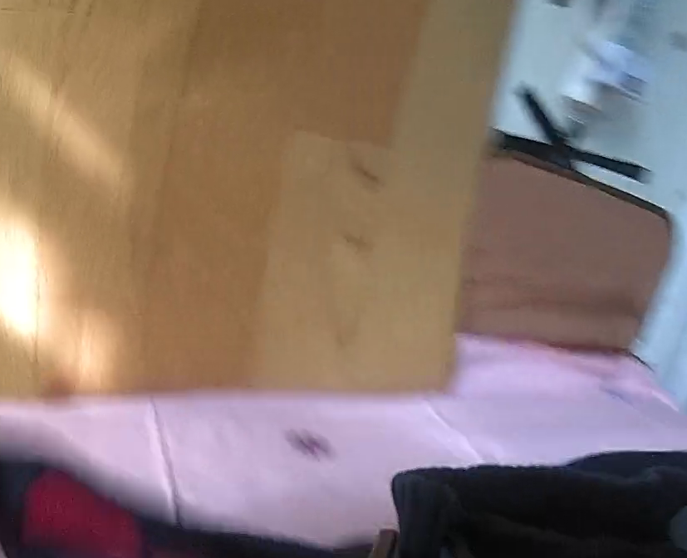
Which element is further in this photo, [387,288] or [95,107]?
[387,288]

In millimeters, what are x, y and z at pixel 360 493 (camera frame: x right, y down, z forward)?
(10, 142, 395)

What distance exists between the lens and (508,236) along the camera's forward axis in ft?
1.90

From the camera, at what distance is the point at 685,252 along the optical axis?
714 mm

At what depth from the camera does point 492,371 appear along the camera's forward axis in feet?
1.98

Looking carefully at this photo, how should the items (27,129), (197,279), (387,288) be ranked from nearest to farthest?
1. (27,129)
2. (197,279)
3. (387,288)

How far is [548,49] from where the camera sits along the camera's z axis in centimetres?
54.3

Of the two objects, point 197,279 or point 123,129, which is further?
point 197,279

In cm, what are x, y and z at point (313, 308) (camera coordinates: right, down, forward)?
(-2.5, 2.4, 51.6)

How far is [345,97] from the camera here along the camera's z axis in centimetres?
47.2

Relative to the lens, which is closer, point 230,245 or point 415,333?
point 230,245

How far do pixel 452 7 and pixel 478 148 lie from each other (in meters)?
0.13

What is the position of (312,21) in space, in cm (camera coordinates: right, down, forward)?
(-2.8, -19.6, 44.0)

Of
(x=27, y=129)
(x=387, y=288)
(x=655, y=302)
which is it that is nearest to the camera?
(x=27, y=129)

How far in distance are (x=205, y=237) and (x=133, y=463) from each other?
0.17 m

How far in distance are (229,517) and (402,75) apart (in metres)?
0.36

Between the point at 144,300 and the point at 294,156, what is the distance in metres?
0.16

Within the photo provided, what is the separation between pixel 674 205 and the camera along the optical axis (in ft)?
2.29

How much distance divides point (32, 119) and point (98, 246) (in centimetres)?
10.7

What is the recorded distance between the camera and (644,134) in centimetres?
63.5

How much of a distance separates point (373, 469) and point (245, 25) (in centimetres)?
33.6

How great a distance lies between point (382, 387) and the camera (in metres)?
0.56

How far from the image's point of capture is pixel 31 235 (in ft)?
1.32
